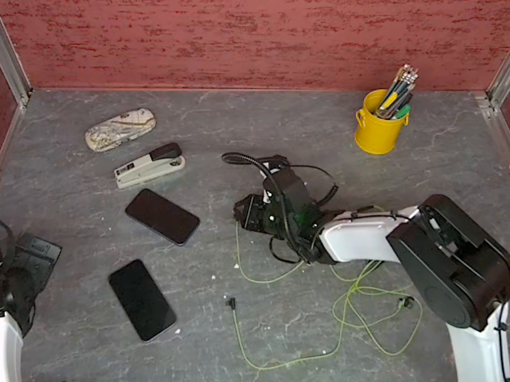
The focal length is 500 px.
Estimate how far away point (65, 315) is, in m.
0.888
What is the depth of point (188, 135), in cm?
115.7
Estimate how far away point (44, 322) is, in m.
0.875
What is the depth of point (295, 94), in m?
1.253
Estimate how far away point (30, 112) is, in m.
1.208
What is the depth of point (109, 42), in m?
1.158
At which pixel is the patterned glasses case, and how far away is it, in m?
(128, 124), 1.129 m
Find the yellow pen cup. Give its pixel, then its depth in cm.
(374, 135), 109.4 cm
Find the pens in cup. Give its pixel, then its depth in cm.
(396, 103), 105.1 cm
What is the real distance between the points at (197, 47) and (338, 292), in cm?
62.5
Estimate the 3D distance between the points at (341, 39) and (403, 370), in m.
0.694
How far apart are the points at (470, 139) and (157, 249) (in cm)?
75.6
